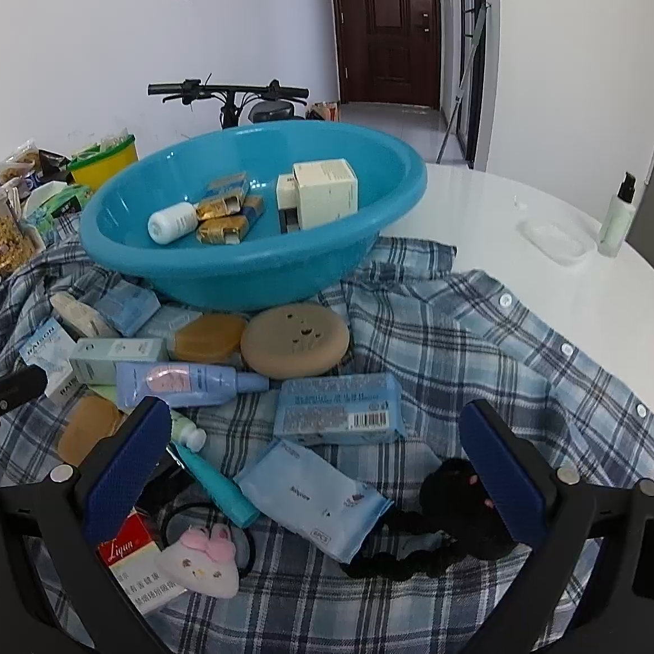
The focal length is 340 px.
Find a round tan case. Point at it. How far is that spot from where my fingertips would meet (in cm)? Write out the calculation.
Where the fingertips would meet: at (315, 396), depth ≈ 12.9 cm
Round tan case: at (295, 339), depth ≈ 25.2 cm
Ahead = object depth - fingertip depth = 25.2 - 12.9 = 12.3 cm
Right of the fingertips ≈ -1.4 cm
Down from the fingertips ≈ -0.9 cm
Total distance = sqrt(ahead^2 + right^2 + down^2) = sqrt(12.3^2 + (-1.4)^2 + (-0.9)^2) = 12.4 cm
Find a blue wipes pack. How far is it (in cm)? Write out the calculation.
Pixel: (337, 411)
Edges: (275, 414), (402, 406)
Span in pixels = sqrt((402 - 275)^2 + (414 - 406)^2) = 127 px
Actual span ≈ 7.9 cm
Distance from the camera = focal length * actual span / span in pixels = 340 * 7.9 / 127 = 21.1 cm
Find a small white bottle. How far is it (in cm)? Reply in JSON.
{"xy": [172, 222], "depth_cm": 36.3}
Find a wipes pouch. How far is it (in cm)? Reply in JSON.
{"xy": [314, 492], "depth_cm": 16.2}
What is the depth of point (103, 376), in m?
0.228
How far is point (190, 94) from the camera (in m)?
0.796
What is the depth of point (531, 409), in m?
0.202
